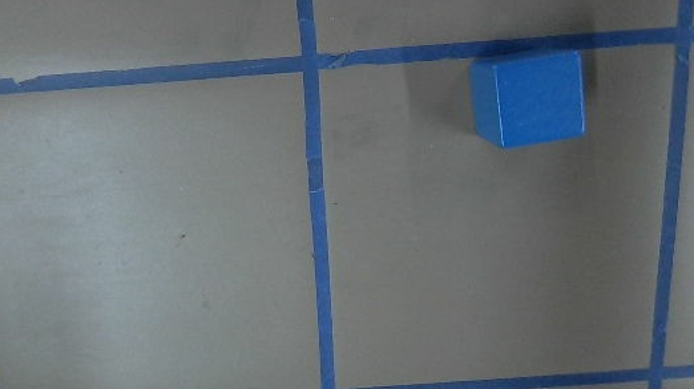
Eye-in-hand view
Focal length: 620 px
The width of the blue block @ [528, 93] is 6.3 cm.
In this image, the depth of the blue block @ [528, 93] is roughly 34.6 cm.
